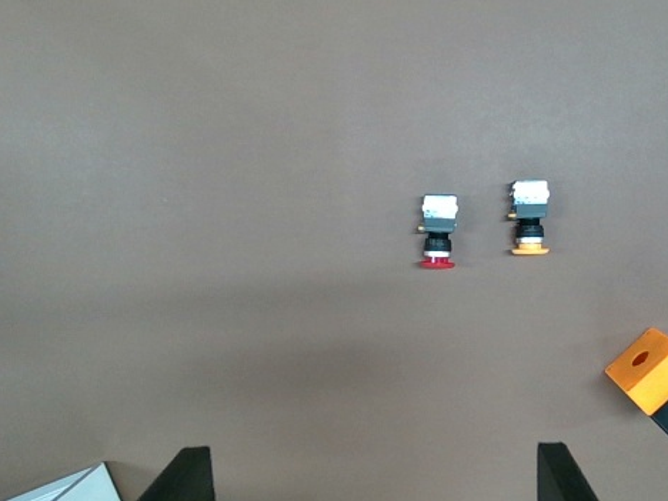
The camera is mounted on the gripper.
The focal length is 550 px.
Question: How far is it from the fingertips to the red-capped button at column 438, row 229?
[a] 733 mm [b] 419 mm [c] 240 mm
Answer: [b]

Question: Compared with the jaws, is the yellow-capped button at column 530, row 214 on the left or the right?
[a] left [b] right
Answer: [b]

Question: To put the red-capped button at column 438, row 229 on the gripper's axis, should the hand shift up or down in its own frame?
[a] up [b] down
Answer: [a]

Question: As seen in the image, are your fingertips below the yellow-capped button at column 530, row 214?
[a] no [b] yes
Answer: [b]

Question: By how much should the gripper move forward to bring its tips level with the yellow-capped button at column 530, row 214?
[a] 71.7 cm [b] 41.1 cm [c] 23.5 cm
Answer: [b]

